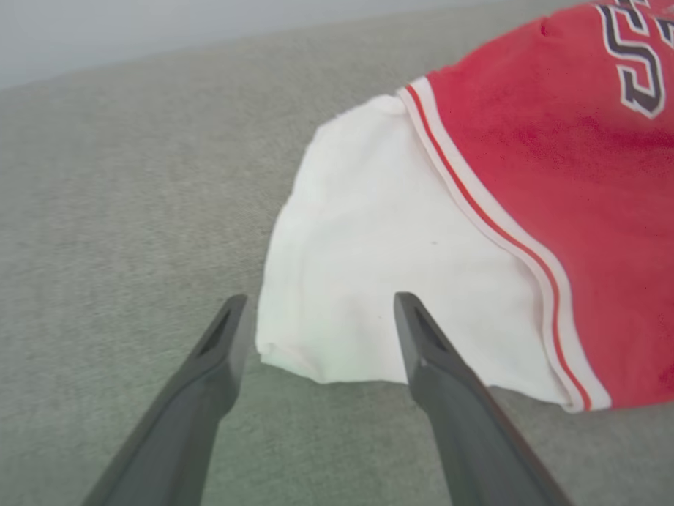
From where the picture was taken, pixel (347, 324) is about 15.1 cm away.
The distance between the lens and pixel (670, 372) is 14.2 cm.
The camera depth at pixel (333, 156) is 18.4 cm.
The camera is separated from pixel (627, 314) by 15.0 cm.
Seen from the camera, pixel (276, 345) lies at a depth of 14.3 cm.
The direct distance between pixel (610, 146) and pixel (670, 372) works out to 10.7 cm.
The depth of pixel (185, 206) is 18.8 cm.
As far as I can tell, pixel (610, 146) is 17.7 cm from the camera.
